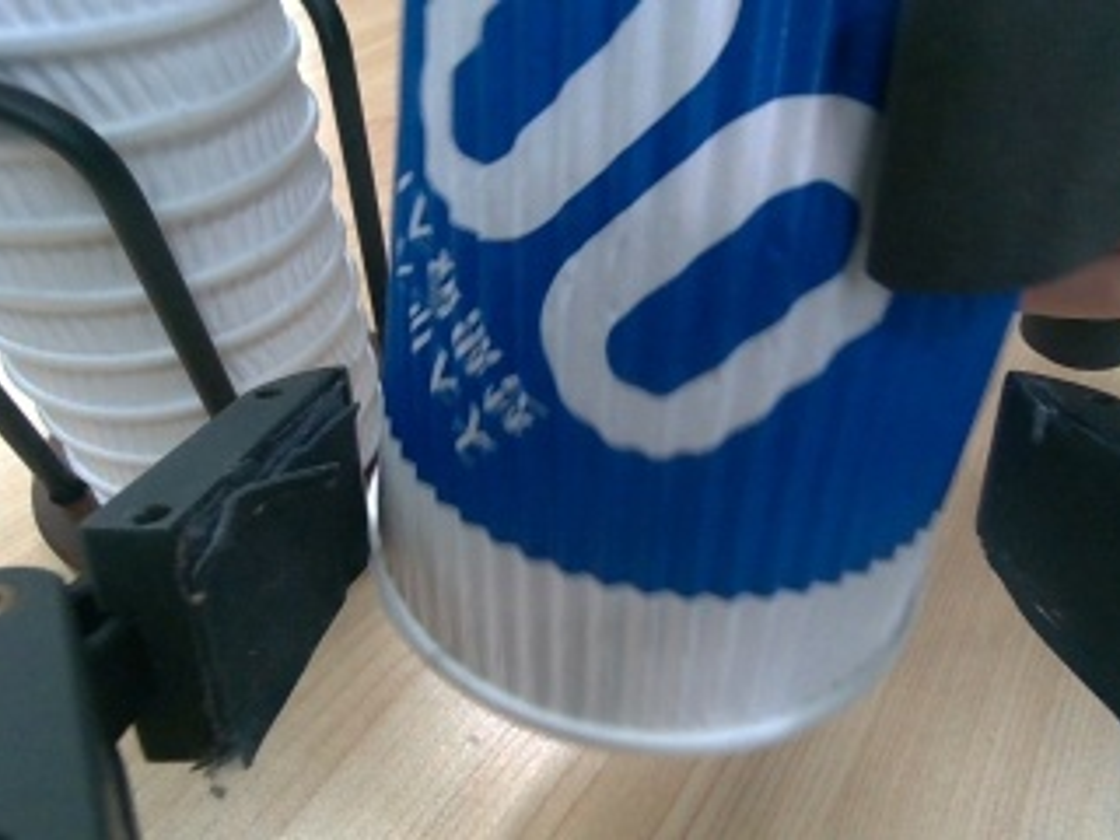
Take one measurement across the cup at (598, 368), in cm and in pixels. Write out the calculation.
Real size ≈ 5.8 cm
Edges: (387, 360), (985, 384)
Apparent size = √((985 − 387)² + (384 − 360)²) = 598 px
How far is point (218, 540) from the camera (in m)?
0.069
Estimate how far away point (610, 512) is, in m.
0.069
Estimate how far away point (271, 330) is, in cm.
16.2
